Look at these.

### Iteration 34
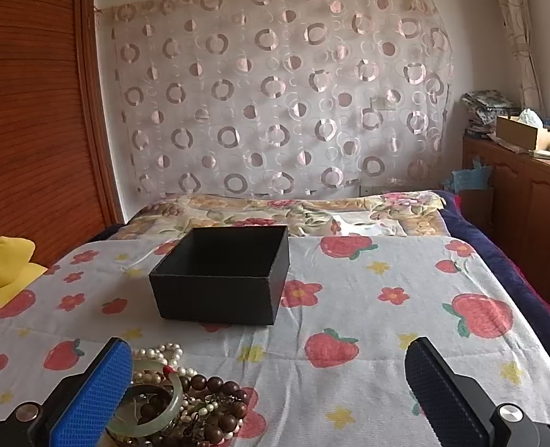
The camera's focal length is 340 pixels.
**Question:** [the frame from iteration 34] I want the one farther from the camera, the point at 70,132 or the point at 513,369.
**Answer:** the point at 70,132

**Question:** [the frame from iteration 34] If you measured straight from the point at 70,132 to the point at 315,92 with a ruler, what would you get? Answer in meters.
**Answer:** around 1.45 meters


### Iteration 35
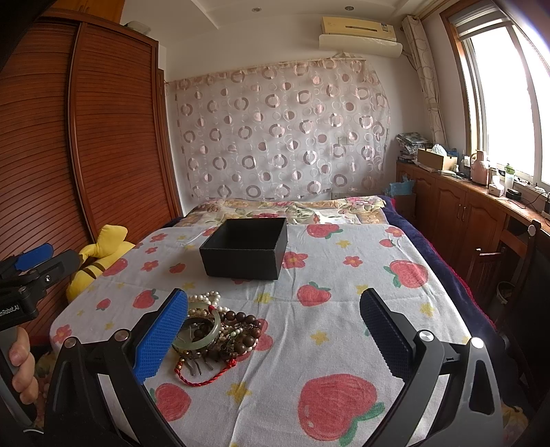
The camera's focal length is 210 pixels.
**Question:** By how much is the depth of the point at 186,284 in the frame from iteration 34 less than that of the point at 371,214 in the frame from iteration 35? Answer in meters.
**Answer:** 0.85 meters

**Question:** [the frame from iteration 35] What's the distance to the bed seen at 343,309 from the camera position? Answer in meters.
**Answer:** around 0.25 meters

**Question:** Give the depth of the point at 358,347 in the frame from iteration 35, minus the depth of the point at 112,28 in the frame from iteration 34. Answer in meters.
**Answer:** -1.69 meters

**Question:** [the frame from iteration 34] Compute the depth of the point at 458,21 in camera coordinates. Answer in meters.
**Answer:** around 1.70 meters

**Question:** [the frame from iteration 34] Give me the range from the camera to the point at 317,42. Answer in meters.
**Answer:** around 1.88 meters

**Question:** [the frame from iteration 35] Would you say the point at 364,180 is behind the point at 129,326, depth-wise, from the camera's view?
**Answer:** yes

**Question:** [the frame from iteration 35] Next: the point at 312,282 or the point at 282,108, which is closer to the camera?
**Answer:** the point at 312,282

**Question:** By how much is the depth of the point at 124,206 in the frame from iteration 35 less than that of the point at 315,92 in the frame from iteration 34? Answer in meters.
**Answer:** 1.08 meters

